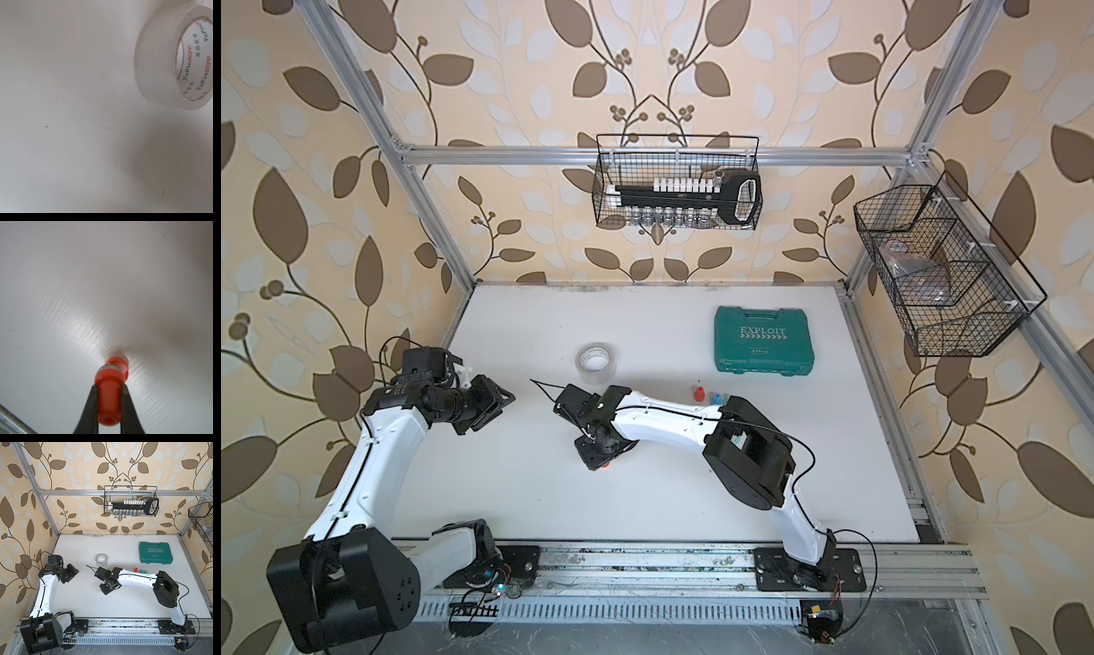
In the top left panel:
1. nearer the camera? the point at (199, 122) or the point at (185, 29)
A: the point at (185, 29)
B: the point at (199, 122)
A: the point at (185, 29)
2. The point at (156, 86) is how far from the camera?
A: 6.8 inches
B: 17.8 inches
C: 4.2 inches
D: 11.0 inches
D: 11.0 inches
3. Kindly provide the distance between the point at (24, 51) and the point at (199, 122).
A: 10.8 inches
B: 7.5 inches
A: 10.8 inches
